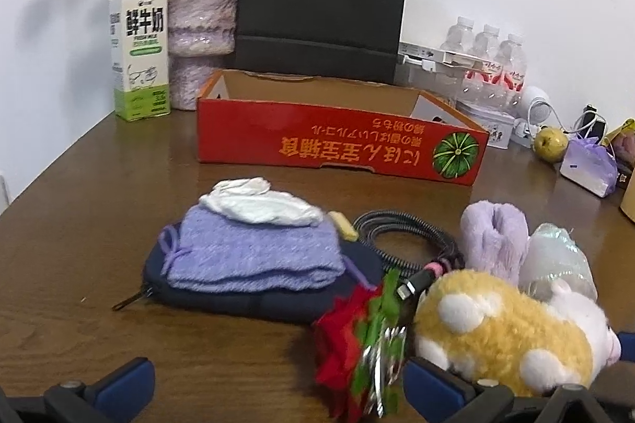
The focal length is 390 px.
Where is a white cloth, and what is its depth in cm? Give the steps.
Location: (249, 200)
Opposite edges: (200, 197), (308, 203)
Apparent size = √((308 − 200)² + (203 − 197)²) = 108 px
True size ≈ 7.5 cm
Depth = focal length × true size ÷ apparent size = 390 × 7.5 ÷ 108 = 27.1 cm
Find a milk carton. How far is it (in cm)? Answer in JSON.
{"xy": [138, 2], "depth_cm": 43.5}
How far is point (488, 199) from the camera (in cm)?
40.6
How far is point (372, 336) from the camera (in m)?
0.16
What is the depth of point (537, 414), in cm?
7.5
